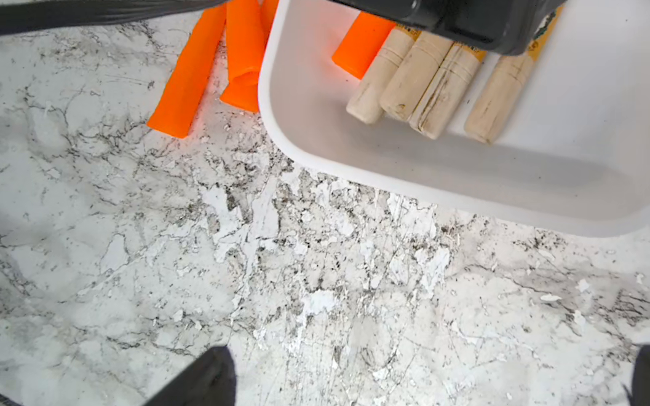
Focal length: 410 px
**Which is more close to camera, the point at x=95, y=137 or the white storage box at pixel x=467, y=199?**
The white storage box at pixel x=467, y=199.

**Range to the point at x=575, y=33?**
0.250m.

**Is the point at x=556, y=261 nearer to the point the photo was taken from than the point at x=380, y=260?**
Yes.

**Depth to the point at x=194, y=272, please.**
0.360m.

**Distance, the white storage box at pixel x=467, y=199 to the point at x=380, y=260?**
0.098m.

